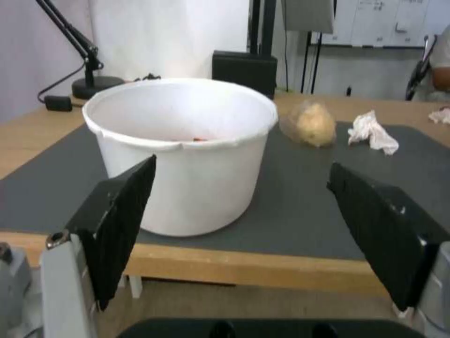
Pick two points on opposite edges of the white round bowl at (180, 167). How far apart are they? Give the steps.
True size ~ 21.9 cm
Endpoints: (180, 78), (180, 236)
Size in the image = 236 - 78 = 158 px
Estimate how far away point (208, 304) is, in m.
1.096
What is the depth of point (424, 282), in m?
0.075
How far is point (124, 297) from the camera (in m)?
1.098
